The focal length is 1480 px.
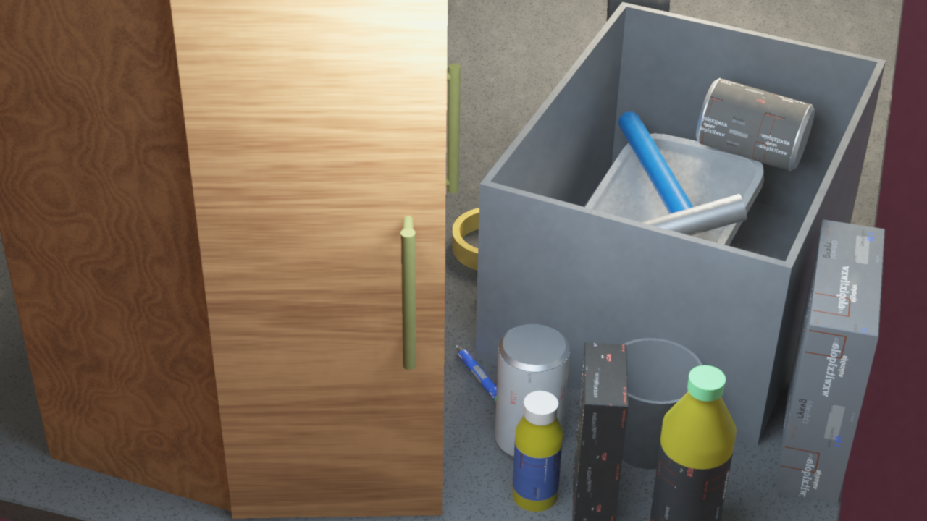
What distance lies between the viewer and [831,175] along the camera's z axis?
1.419 metres

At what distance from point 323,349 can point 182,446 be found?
0.194 meters

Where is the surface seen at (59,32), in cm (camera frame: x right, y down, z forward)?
(-29.9, -16.8, 109.4)

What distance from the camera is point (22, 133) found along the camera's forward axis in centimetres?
116.9

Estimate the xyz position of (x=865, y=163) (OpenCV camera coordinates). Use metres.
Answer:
(0.496, -0.119, 1.828)

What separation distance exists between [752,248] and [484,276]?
1.244ft

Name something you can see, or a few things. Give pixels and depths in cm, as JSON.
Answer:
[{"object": "pen", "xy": [477, 372], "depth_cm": 150.3}]

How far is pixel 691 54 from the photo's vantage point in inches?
66.13

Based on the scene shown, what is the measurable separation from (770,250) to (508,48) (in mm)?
538

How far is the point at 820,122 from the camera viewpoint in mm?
1660

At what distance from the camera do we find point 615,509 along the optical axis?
1.311 m

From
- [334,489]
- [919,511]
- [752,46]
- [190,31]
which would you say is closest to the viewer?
[190,31]

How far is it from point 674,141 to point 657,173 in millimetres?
134

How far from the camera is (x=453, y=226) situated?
5.489 feet

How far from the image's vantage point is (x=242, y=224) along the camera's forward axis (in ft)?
3.766

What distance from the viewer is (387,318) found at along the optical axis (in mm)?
1211

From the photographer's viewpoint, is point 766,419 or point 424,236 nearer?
point 424,236

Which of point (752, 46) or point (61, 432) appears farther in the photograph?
point (752, 46)
